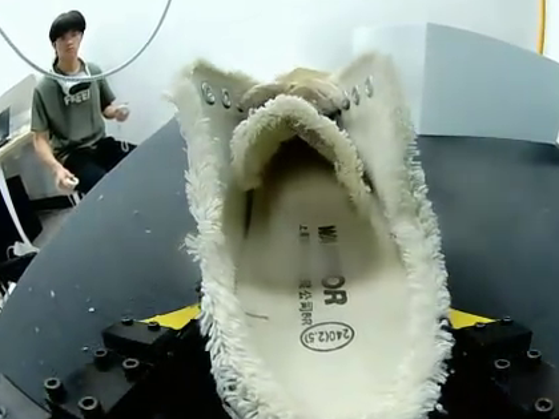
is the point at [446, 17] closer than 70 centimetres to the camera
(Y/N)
N
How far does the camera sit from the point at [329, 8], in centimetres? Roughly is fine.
Around 115 centimetres
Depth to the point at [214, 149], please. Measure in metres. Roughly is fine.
Around 0.10 metres
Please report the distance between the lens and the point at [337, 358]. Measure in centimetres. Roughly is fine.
Around 7 centimetres
